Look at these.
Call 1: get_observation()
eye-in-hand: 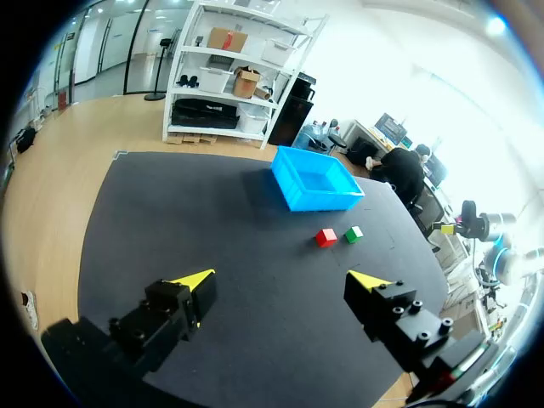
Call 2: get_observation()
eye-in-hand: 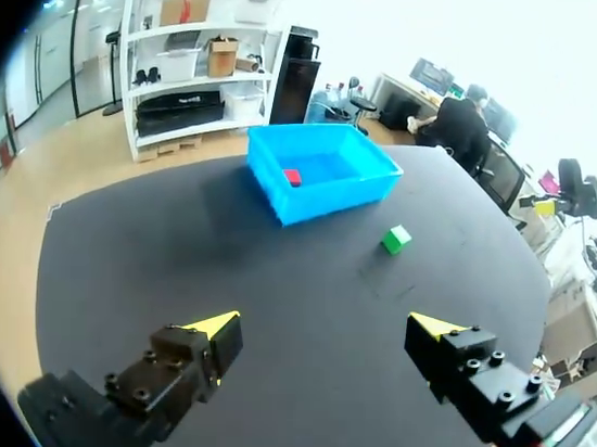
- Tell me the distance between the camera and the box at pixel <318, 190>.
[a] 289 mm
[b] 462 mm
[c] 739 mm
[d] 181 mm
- [a] 289 mm
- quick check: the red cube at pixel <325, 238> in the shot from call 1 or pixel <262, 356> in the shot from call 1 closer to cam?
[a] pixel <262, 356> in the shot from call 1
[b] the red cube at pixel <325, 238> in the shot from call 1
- [a] pixel <262, 356> in the shot from call 1
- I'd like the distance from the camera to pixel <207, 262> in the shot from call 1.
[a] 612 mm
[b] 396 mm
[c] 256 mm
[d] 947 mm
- [c] 256 mm
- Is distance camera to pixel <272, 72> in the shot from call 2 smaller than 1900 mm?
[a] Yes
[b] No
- [a] Yes
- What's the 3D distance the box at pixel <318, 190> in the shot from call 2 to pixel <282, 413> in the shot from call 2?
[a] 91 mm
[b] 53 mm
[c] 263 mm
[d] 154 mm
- [c] 263 mm
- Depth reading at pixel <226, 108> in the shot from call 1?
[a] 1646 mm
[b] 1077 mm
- [a] 1646 mm
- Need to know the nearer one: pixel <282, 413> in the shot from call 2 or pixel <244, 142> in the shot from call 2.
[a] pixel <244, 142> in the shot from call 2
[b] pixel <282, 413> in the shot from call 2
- [b] pixel <282, 413> in the shot from call 2
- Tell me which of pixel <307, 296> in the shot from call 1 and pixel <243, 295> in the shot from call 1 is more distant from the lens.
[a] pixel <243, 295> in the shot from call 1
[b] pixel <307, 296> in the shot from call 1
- [b] pixel <307, 296> in the shot from call 1
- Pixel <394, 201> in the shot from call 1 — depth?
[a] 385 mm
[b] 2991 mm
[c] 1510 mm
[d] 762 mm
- [d] 762 mm
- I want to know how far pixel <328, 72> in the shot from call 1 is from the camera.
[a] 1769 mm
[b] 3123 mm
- [a] 1769 mm
